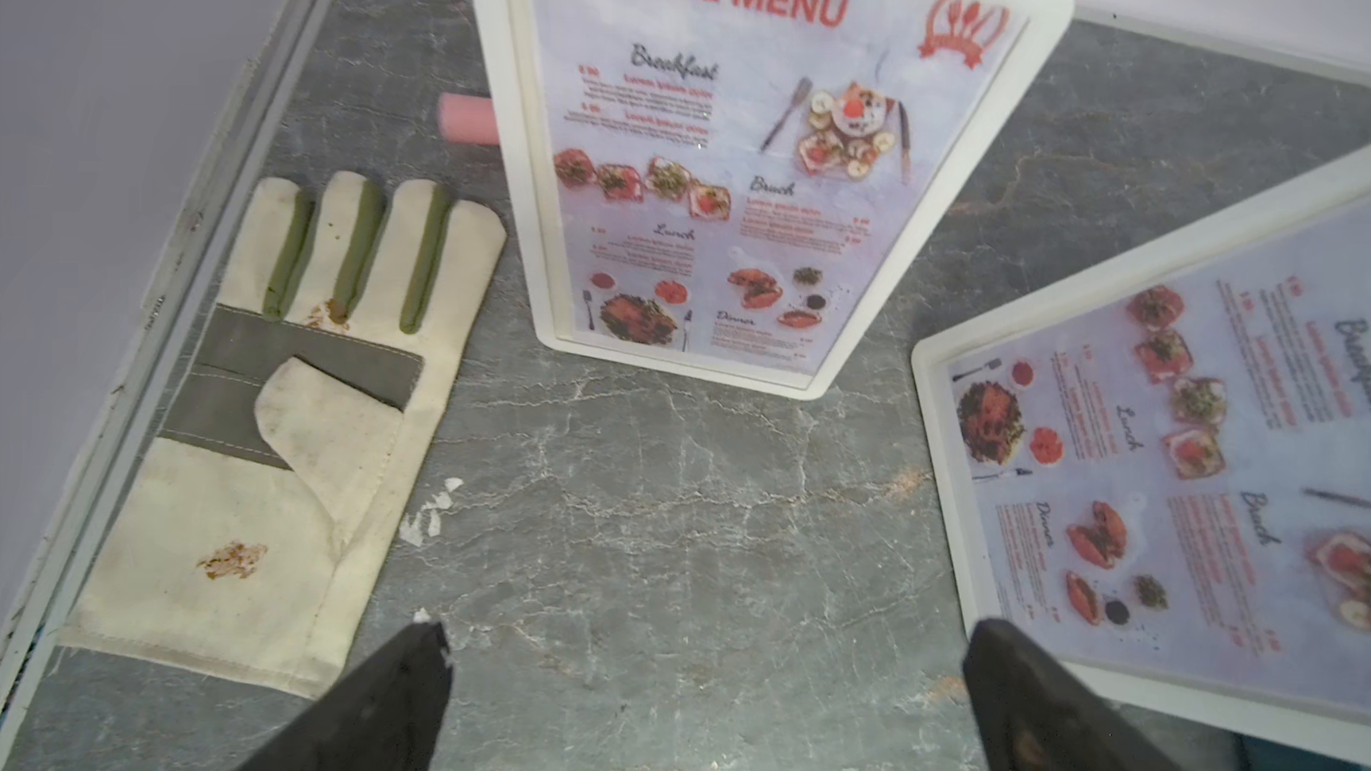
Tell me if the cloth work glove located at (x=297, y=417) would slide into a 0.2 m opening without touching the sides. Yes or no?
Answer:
Yes.
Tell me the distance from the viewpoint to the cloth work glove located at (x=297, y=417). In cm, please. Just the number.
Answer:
28.7
